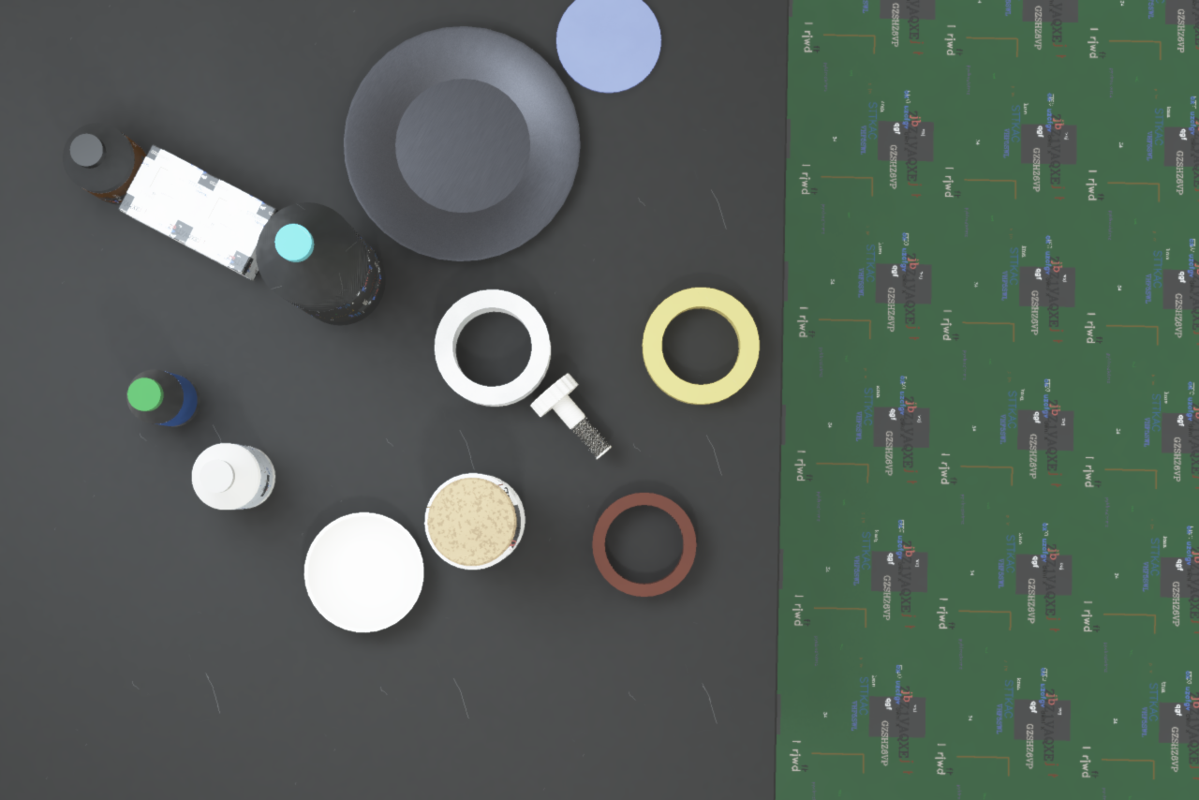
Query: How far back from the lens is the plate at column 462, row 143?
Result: 2.03 metres
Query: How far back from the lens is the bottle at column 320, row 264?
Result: 1.75 metres
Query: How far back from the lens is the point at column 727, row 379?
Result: 2.00 metres
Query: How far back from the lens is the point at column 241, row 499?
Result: 1.91 metres
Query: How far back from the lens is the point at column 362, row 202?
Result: 2.01 metres
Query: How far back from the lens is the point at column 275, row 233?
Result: 1.76 metres
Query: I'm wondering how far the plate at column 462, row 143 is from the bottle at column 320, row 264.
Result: 0.32 metres
